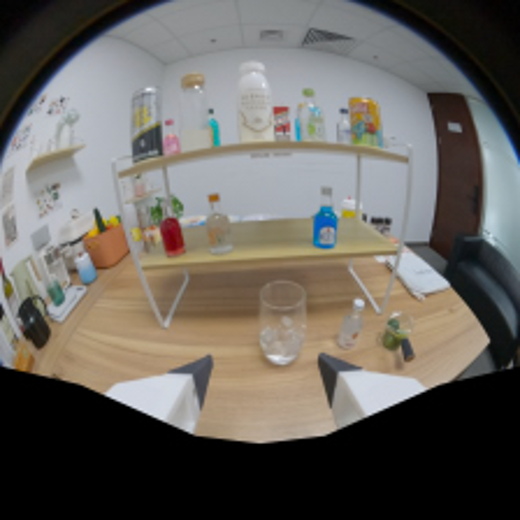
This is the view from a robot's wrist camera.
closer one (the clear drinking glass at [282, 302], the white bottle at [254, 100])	white bottle
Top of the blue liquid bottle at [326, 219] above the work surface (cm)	25.3
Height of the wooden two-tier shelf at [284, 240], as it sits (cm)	32.1
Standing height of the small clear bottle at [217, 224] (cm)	25.1
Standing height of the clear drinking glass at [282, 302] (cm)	13.5
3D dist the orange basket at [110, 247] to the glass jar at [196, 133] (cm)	64.5
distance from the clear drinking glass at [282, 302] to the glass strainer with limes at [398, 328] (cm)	22.0
